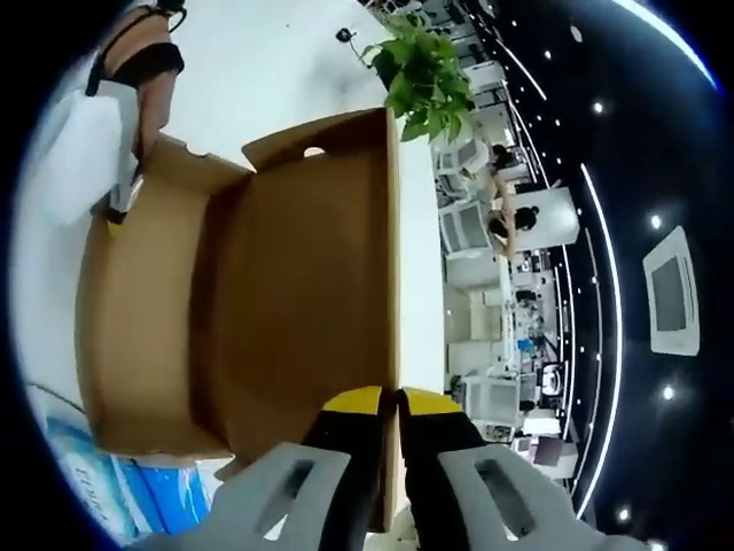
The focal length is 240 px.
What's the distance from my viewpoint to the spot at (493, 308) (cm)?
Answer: 379.5 cm
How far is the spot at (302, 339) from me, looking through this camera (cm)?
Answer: 15.7 cm
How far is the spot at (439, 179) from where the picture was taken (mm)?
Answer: 2401 mm
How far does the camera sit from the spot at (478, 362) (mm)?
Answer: 2508 mm
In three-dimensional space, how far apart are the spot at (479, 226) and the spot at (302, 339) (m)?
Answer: 2.053 m
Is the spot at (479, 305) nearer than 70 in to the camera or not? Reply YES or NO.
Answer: NO
